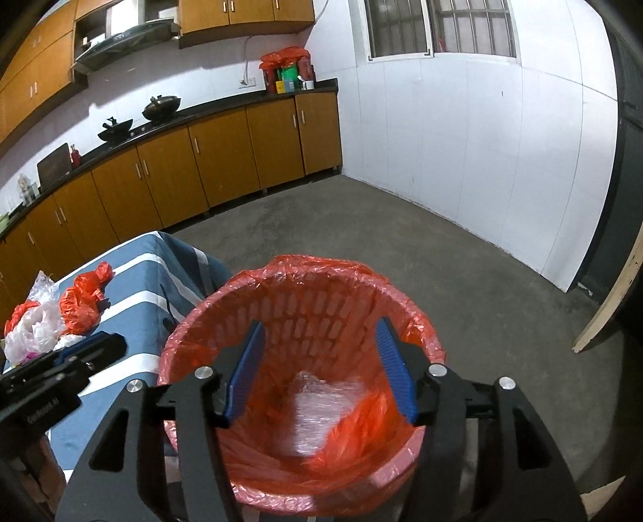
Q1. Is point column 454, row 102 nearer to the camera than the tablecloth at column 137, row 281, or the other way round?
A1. The tablecloth at column 137, row 281.

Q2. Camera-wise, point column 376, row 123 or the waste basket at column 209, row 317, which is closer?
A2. That would be the waste basket at column 209, row 317.

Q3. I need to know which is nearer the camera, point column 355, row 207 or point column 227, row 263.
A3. Point column 227, row 263 is the nearer one.

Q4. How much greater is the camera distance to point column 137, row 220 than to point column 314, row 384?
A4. Estimated 96.4 centimetres.

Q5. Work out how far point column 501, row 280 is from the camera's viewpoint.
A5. I'd say 89.0 centimetres.

